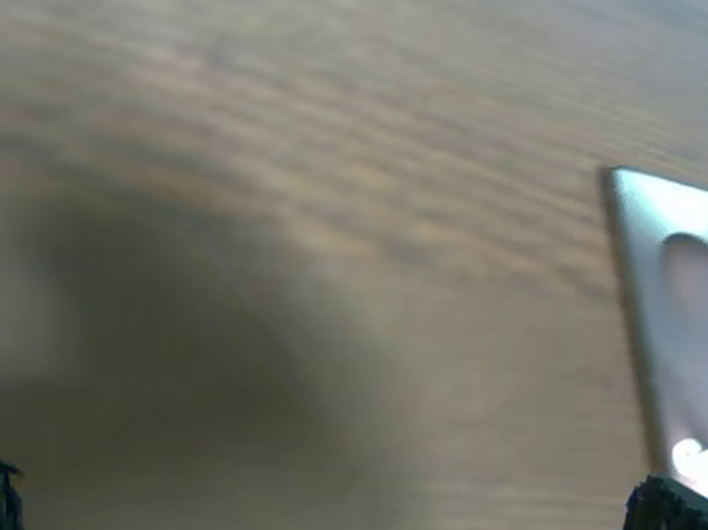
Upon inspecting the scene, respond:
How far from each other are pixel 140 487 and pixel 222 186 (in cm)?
10.1

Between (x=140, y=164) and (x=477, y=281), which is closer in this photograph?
(x=140, y=164)

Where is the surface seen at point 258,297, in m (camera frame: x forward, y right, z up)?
(0.208, -0.031, -0.011)

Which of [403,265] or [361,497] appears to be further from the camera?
[403,265]

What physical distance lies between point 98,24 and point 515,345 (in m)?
0.190

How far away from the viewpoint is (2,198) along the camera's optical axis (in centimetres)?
18.8

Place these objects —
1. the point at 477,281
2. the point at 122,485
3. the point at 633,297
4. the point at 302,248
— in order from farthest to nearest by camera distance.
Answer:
1. the point at 633,297
2. the point at 477,281
3. the point at 302,248
4. the point at 122,485

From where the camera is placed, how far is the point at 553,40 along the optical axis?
0.334 meters

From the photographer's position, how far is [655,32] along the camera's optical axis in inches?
14.89

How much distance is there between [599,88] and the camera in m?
0.332

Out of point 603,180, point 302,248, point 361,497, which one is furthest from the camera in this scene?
point 603,180

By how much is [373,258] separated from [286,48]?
0.306 feet

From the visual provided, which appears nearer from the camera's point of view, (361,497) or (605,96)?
(361,497)

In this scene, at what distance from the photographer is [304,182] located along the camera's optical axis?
0.771 ft

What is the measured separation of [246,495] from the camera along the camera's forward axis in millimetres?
181

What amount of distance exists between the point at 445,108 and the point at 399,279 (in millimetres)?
89

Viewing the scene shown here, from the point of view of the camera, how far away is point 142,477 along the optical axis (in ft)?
0.563

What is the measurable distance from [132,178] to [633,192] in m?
0.214

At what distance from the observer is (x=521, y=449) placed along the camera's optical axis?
0.225 meters

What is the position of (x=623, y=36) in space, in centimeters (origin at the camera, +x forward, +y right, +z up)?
(36.2, 14.6, 12.4)

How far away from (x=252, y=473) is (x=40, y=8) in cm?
17.2

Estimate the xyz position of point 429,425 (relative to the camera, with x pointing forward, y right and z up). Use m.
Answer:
(0.214, 0.025, -0.053)

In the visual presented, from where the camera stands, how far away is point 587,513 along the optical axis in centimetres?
22.5
